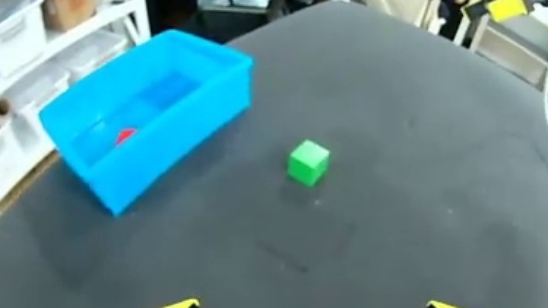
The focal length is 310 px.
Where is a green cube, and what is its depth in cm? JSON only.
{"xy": [307, 164], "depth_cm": 30.1}
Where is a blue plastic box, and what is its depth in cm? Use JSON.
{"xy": [139, 113], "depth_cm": 35.7}
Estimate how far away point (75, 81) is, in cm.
104.7
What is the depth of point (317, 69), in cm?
46.5
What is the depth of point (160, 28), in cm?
137.4
